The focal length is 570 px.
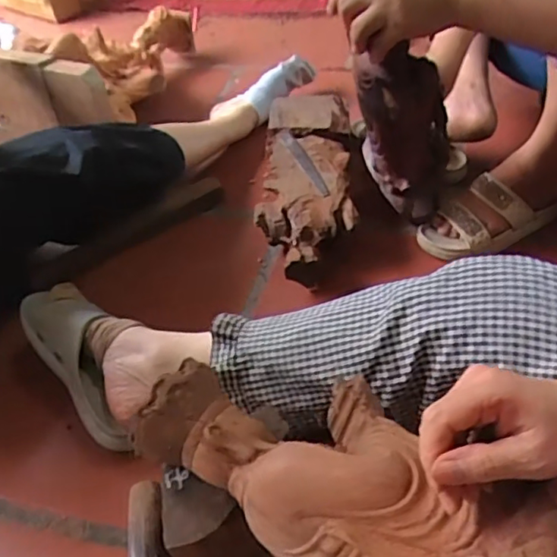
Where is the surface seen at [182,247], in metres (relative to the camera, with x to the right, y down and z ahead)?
(-0.153, -0.050, 0.923)

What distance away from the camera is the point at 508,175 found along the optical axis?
0.811m

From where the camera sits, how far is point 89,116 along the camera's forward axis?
912 mm

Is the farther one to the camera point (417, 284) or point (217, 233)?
point (217, 233)

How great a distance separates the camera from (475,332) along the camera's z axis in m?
0.488

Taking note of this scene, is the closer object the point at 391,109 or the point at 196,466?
the point at 196,466

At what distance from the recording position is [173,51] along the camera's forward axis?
142.1 cm

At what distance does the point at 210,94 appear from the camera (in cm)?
138.3

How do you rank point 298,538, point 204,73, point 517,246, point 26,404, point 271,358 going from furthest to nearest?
point 204,73
point 517,246
point 26,404
point 271,358
point 298,538

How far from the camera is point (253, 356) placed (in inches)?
23.62

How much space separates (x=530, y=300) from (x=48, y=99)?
2.607 ft

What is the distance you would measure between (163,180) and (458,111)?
0.492 meters

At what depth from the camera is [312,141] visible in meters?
0.947

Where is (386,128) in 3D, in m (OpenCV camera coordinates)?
(0.126, -0.174, 0.654)

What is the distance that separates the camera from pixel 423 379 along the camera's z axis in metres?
0.526

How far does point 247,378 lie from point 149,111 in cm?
81.9

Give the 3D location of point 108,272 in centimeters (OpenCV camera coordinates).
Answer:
(-25.7, -1.0, 88.1)

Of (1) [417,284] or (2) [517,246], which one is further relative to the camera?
(2) [517,246]

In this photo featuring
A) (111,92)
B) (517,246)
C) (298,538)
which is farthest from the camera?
(111,92)

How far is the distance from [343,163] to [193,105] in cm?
57.4

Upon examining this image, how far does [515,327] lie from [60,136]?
0.621 metres

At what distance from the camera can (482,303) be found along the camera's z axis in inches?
19.52

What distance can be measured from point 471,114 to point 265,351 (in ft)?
1.904
